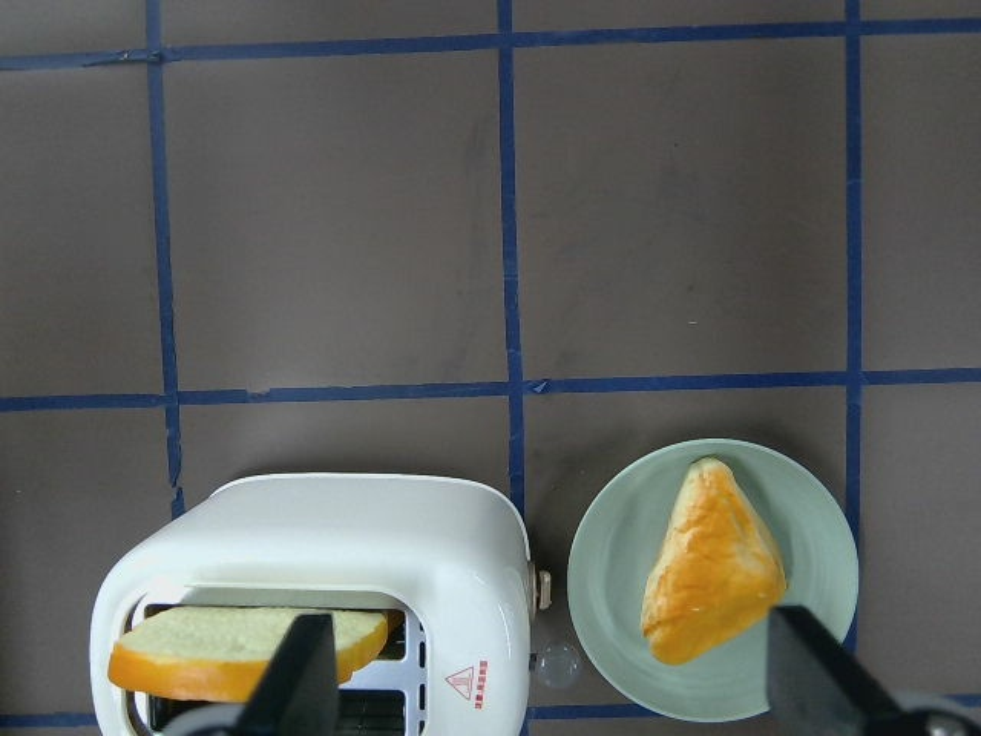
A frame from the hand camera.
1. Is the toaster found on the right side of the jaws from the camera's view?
No
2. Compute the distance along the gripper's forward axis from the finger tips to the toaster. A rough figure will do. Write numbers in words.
Eight inches
